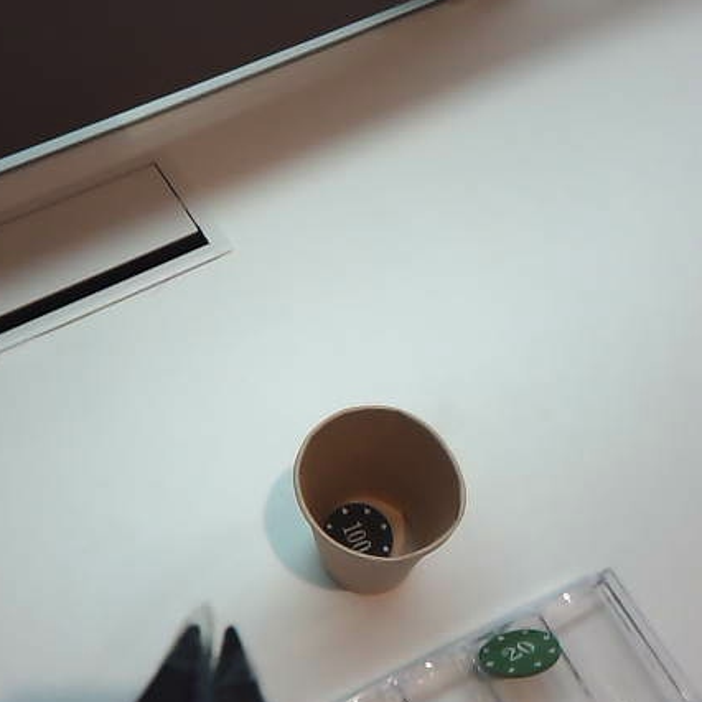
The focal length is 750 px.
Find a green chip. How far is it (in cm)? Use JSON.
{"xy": [514, 653], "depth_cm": 36.1}
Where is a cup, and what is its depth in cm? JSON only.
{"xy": [374, 462], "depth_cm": 38.5}
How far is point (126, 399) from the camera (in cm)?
46.5
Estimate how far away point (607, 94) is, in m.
0.604
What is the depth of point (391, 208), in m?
0.544
